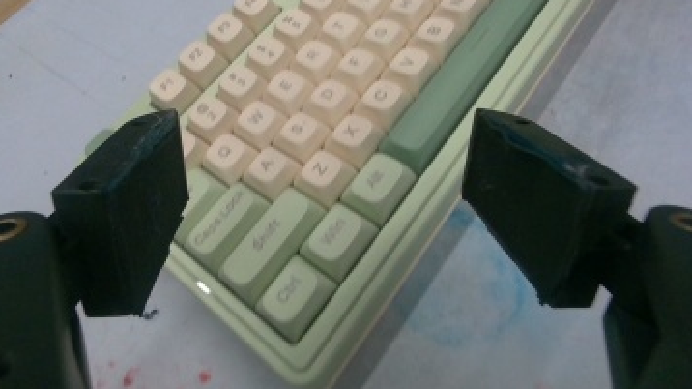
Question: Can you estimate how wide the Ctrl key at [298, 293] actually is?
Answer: 21 millimetres.

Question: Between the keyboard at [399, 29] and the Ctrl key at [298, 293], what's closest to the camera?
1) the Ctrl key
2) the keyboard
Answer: 1

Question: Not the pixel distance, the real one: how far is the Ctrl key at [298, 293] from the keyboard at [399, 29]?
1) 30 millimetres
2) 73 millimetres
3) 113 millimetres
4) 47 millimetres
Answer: 3

